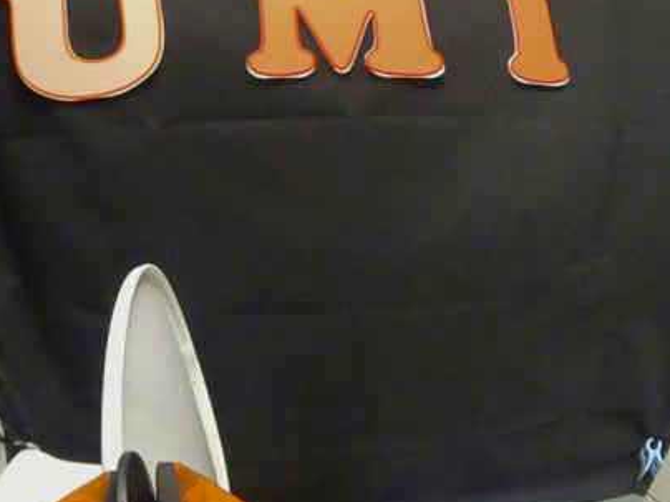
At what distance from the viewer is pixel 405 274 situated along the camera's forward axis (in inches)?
43.32

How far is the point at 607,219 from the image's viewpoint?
1.16m

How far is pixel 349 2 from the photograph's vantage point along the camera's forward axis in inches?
38.09

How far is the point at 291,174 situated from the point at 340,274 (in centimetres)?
24.2

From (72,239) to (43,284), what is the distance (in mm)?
164

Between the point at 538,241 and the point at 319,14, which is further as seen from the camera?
the point at 538,241

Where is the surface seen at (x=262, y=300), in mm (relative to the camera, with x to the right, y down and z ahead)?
(-141, 113, 1075)

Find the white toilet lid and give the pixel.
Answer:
(160, 376)

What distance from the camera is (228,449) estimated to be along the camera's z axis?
116.6 centimetres

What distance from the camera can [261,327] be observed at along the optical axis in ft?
3.58

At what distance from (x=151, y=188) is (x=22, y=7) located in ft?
1.70

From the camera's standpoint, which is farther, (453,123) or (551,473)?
(551,473)

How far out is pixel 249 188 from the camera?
101.4 centimetres

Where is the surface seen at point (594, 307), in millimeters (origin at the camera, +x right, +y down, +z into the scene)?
(637, 143, 1194)

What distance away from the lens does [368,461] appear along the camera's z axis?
1220 mm

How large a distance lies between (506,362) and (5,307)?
1.18 m

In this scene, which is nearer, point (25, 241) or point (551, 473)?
point (25, 241)

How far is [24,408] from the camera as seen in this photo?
1.15m
